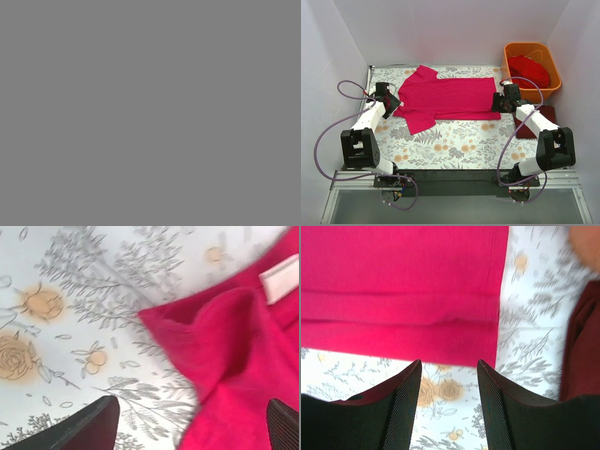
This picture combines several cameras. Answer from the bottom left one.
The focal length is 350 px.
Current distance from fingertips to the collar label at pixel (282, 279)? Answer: 108 millimeters.
